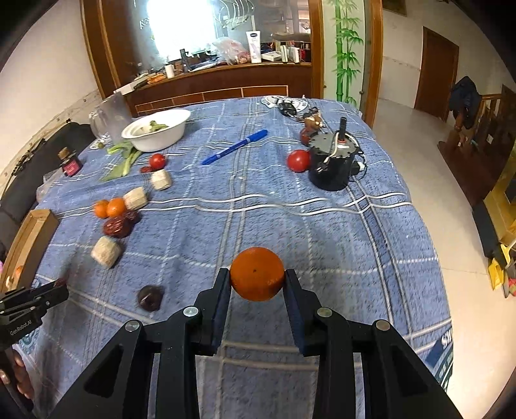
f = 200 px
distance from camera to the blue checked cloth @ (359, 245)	0.18 meters
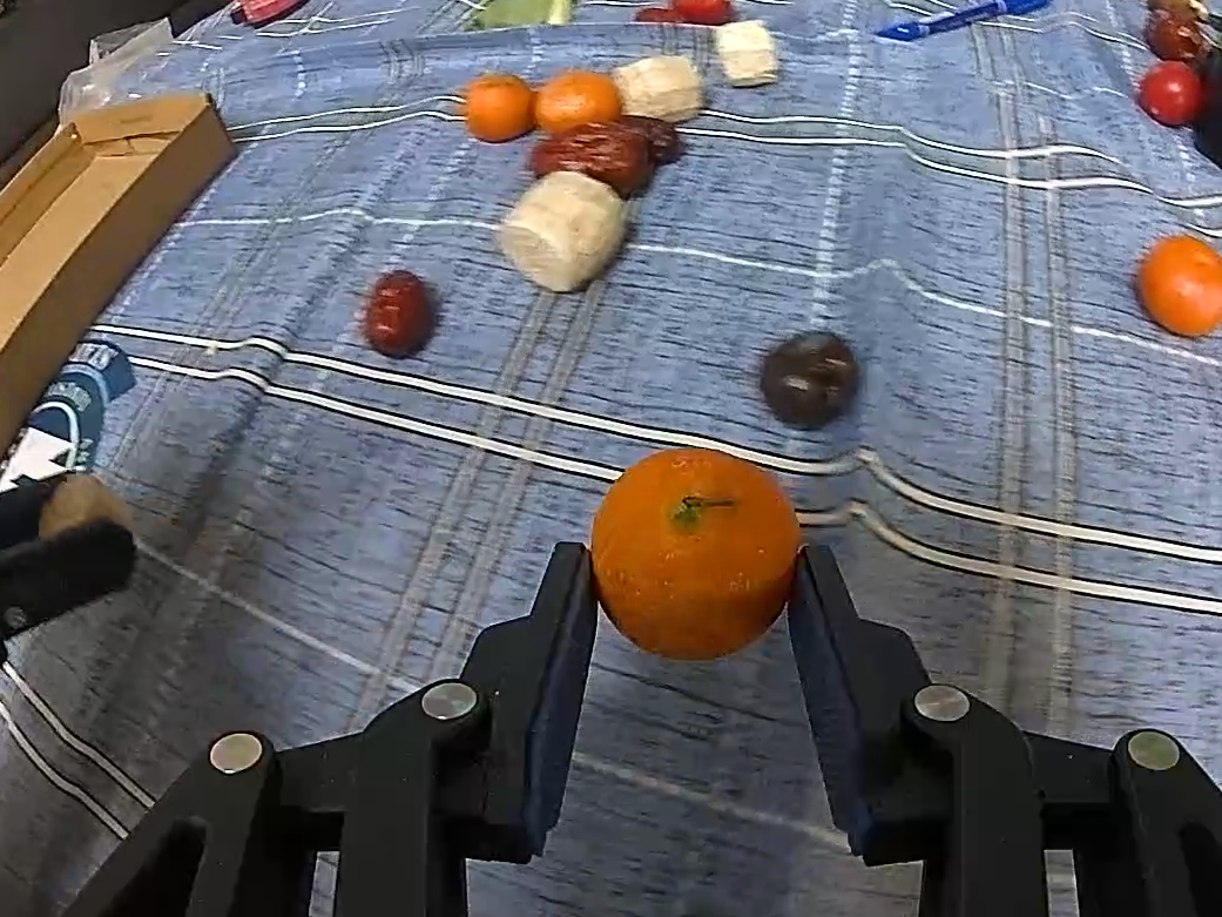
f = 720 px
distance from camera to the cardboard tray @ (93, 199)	0.34 meters
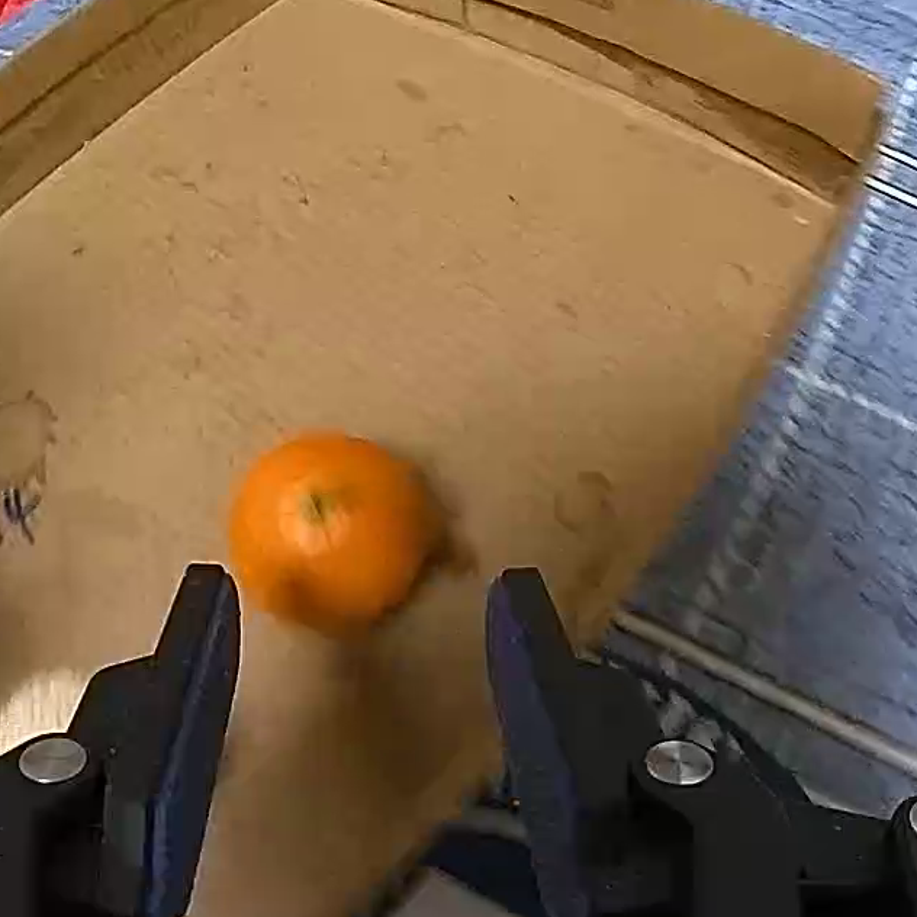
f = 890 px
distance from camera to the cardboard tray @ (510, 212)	0.22 meters
